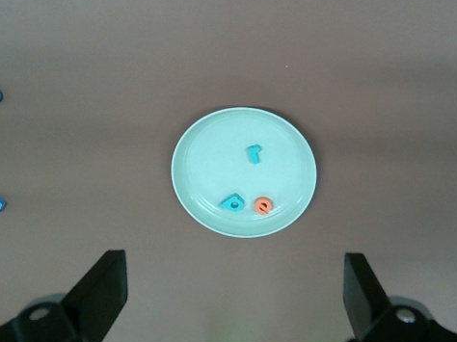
Distance of the plate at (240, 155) from the gripper fingertips (centimeters)? Answer in JSON. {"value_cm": 36.0}
